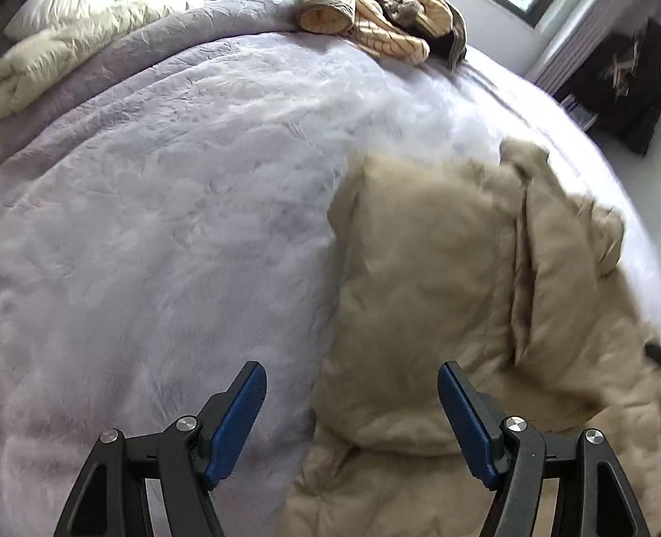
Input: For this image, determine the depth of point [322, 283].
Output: Depth: 17.8 cm.
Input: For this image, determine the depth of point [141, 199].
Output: Depth: 18.0 cm.
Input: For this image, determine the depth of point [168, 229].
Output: Depth: 17.2 cm.
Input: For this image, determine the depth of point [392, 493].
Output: Depth: 10.8 cm.
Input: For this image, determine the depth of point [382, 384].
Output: Depth: 12.7 cm.
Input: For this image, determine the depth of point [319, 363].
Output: Depth: 15.2 cm.
